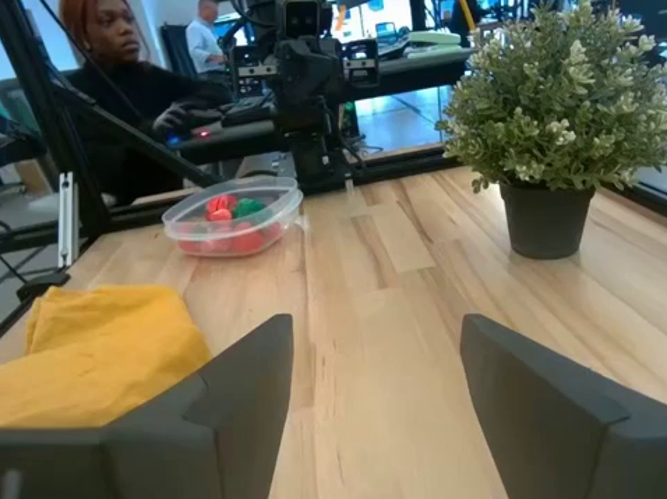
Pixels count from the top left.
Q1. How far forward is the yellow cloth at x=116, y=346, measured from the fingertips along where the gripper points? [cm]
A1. 21.4 cm

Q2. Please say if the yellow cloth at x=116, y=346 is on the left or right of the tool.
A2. left

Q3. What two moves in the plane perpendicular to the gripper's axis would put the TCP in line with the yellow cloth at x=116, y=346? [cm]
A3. left by 19.1 cm; down by 14.2 cm

